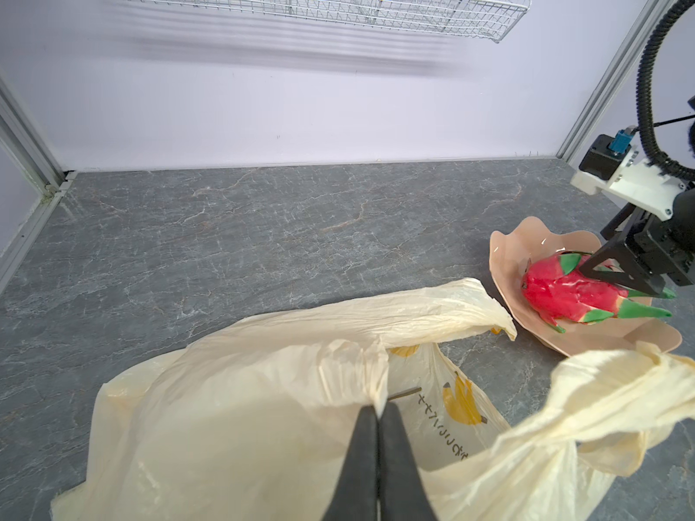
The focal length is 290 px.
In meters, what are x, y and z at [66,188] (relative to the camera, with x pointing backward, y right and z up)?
(-0.538, -0.470, 0.115)

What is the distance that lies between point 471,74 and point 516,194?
0.866ft

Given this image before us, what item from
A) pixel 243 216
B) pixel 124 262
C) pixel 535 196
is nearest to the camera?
pixel 124 262

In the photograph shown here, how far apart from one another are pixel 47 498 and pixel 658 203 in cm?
61.1

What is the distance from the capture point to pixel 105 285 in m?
0.419

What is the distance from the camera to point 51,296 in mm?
405

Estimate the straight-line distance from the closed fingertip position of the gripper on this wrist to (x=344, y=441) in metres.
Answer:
0.072

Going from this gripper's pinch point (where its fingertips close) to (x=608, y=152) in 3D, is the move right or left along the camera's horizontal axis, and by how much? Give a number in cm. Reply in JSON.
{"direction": "right", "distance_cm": 25.7}

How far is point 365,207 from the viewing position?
0.562 metres

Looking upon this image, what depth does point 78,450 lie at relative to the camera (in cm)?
30.2

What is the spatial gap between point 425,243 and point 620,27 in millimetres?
653

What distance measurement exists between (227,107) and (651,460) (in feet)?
2.582

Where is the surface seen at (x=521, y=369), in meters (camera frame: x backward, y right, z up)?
(-0.371, 0.232, -0.135)

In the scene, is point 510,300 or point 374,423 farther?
point 510,300

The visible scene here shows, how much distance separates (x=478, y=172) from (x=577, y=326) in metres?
0.408

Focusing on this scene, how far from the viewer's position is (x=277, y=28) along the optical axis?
0.498m

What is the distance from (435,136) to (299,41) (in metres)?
0.348

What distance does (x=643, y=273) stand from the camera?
0.272 metres

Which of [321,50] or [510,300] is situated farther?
[321,50]

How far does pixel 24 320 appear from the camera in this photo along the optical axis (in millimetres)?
383

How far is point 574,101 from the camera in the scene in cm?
69.4

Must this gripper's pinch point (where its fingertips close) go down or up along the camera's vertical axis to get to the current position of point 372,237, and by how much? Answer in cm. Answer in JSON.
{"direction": "up", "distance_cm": 8.8}

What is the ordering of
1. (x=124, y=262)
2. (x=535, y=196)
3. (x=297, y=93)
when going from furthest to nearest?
(x=535, y=196) > (x=297, y=93) > (x=124, y=262)

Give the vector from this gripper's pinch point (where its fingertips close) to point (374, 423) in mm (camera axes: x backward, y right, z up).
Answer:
(11, 1, 7)

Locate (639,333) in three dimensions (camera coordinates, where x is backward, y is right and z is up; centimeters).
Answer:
(-37.4, 40.7, -9.5)

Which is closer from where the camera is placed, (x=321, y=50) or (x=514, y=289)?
(x=514, y=289)

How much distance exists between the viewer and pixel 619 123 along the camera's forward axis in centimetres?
65.4
